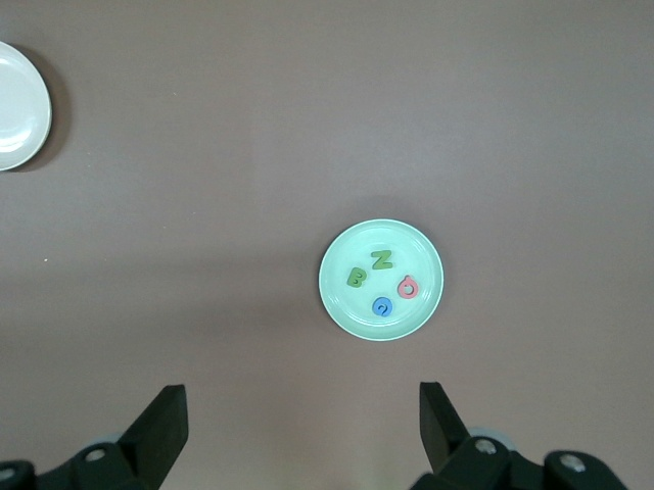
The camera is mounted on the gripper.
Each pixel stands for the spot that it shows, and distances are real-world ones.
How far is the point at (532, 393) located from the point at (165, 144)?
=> 742 millimetres
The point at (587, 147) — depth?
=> 621 millimetres
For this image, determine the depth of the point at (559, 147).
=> 622 millimetres
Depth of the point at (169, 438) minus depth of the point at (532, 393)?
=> -541 millimetres
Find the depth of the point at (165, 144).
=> 633 millimetres
